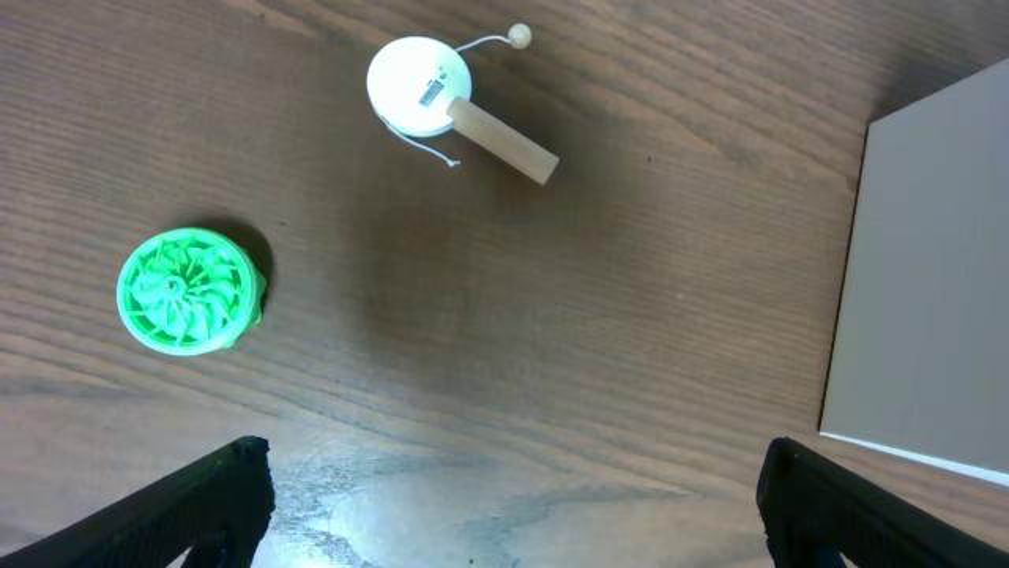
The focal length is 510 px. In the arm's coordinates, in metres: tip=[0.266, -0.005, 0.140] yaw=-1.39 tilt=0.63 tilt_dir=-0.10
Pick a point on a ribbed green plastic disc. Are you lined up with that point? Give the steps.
Ribbed green plastic disc: at (191, 291)
Where the gripper would land if lowered vertically: (442, 401)
Gap right in the image ≈ -0.103 m
Gap up in the image ≈ 0.046 m
Image right, in the arm's axes = (cos(yaw), sin(yaw)) = (cos(-1.39), sin(-1.39)) = (0.180, -0.984)
Image up, in the arm's axes = (-sin(yaw), cos(yaw)) = (0.984, 0.180)
Move = gap right * image right + gap up * image up = -0.103 * (0.180, -0.984) + 0.046 * (0.984, 0.180) = (0.027, 0.110) m
Target = tip + move = (0.266, -0.005) + (0.027, 0.110) = (0.293, 0.105) m
Length of the move = sqrt(0.027^2 + 0.110^2) = 0.113 m
Lined up (within 0.02 m)? 0.113 >= 0.02, so no
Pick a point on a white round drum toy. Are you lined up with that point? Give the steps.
White round drum toy: at (418, 71)
Where the gripper would land if lowered vertically: (442, 401)
Gap right in the image ≈ -0.016 m
Gap up in the image ≈ 0.155 m
Image right, in the arm's axes = (cos(yaw), sin(yaw)) = (cos(-1.39), sin(-1.39)) = (0.180, -0.984)
Image up, in the arm's axes = (-sin(yaw), cos(yaw)) = (0.984, 0.180)
Move = gap right * image right + gap up * image up = -0.016 * (0.180, -0.984) + 0.155 * (0.984, 0.180) = (0.150, 0.044) m
Target = tip + move = (0.266, -0.005) + (0.150, 0.044) = (0.416, 0.039) m
Length of the move = sqrt(0.150^2 + 0.044^2) = 0.156 m
Lined up (within 0.02 m)? 0.156 >= 0.02, so no
